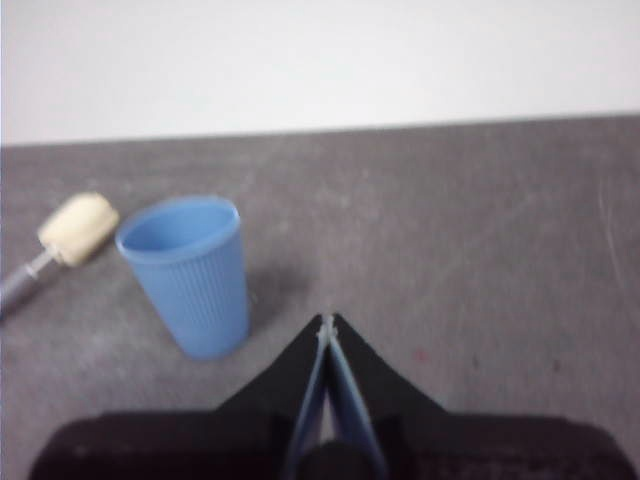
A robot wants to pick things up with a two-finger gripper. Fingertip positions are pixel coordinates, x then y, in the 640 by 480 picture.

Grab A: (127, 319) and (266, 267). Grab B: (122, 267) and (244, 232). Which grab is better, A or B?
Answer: B

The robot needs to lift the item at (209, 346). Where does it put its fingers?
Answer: [[123, 280], [250, 240]]

